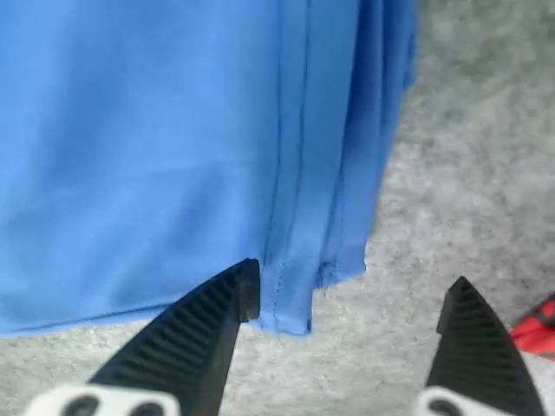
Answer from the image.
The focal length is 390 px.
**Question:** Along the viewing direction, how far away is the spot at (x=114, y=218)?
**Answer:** 14.9 cm or so.

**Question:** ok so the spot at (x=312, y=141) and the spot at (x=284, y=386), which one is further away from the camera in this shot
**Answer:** That's the spot at (x=284, y=386).

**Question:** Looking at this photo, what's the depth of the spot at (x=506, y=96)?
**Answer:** It's about 12.0 cm away.

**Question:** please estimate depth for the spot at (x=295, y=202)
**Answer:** 14.1 cm from the camera.

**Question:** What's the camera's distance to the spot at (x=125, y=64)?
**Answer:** That's 11.7 cm.

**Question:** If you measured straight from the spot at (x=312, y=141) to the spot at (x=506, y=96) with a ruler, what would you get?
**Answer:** I'd say 6.0 cm.

